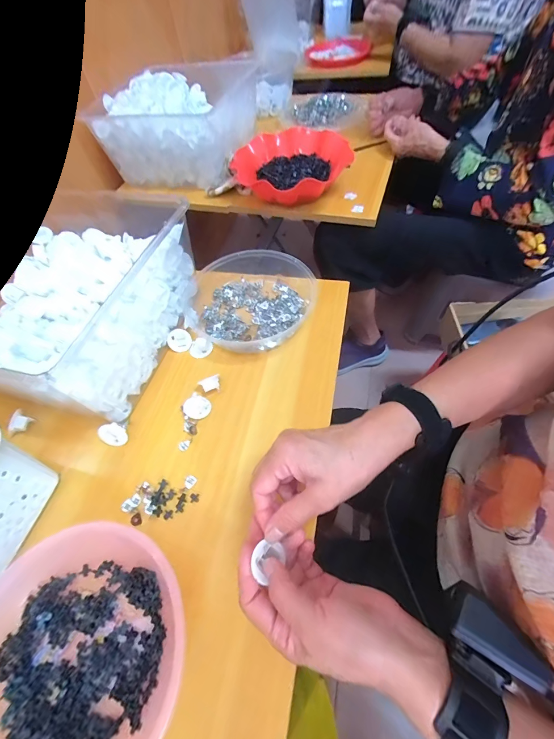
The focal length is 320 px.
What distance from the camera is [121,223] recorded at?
0.665m

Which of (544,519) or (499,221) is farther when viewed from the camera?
(499,221)

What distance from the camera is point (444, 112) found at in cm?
79.8

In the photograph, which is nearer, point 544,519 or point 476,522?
point 544,519

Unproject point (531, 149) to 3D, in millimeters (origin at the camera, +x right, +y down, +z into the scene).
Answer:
(468, -405, 595)

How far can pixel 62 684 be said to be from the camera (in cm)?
26.9

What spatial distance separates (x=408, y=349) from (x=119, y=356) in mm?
894

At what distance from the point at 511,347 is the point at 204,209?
0.634 meters

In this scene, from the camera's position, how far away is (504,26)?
34.22 inches

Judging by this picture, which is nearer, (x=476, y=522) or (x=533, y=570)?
(x=533, y=570)

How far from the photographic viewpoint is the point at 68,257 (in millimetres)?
509

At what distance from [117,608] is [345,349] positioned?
0.787 meters

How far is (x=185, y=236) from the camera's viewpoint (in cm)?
45.6

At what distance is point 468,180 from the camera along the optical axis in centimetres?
61.6

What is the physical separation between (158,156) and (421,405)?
2.312 ft

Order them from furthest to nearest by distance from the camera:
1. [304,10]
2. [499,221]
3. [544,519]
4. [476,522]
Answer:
[304,10], [499,221], [476,522], [544,519]

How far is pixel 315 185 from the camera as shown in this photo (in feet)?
1.859

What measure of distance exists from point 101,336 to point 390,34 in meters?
1.275

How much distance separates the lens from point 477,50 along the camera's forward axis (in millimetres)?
929

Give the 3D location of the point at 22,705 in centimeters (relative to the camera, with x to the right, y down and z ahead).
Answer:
(-21.0, 27.7, 26.6)

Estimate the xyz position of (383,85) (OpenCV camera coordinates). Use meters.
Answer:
(0.342, -0.910, 1.037)

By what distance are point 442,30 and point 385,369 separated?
101.0cm

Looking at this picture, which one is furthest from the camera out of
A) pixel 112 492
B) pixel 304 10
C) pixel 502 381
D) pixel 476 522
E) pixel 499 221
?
pixel 304 10
